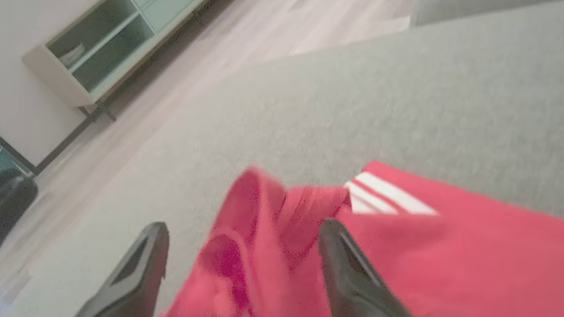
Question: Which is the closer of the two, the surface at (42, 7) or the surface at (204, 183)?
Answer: surface at (204, 183)

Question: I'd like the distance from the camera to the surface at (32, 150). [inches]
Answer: 78.6

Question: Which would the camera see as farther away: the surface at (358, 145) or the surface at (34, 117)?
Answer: surface at (34, 117)

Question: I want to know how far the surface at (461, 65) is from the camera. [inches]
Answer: 10.7

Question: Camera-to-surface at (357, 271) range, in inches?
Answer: 3.4

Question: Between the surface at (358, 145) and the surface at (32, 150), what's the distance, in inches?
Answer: 89.8

